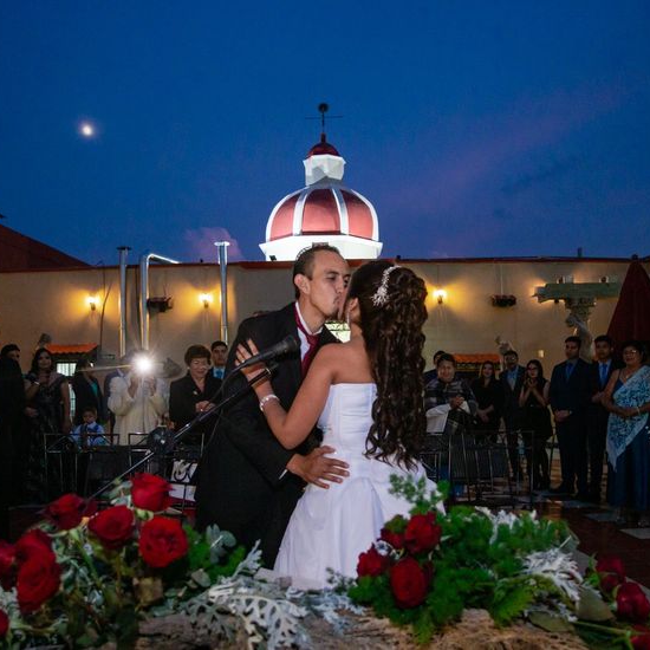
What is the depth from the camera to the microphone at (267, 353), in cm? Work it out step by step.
Edges: (235, 371), (298, 340)
Physical size across the view ≈ 23.7 cm
Apparent size = √((298 - 235)² + (371 - 340)²) = 70 px
Focal length ≈ 720 px
Distance from the camera = focal length × physical size / apparent size = 720 × 23.7 / 70 = 243.8 cm
